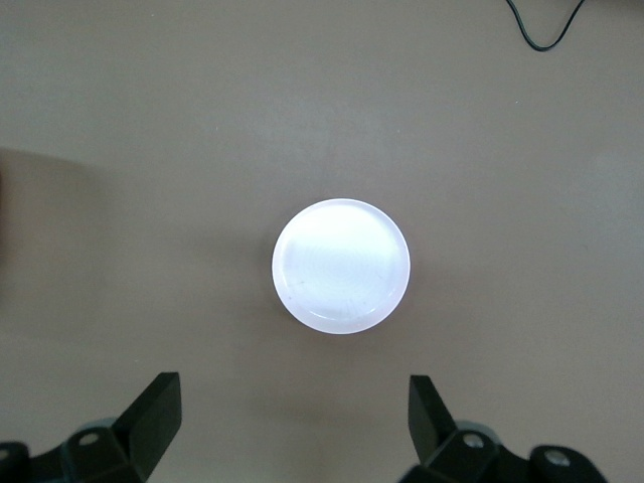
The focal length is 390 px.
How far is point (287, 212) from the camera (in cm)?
53.1
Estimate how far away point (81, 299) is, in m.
0.546
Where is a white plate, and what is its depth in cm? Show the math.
Pixel: (340, 256)
Edges: (273, 266), (409, 266)
Size in the image = 409 - 273 = 136 px
Physical size ≈ 18.5 cm
Distance from the camera = focal length × physical size / size in the image = 390 × 18.5 / 136 = 53.1 cm
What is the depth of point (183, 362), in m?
0.559
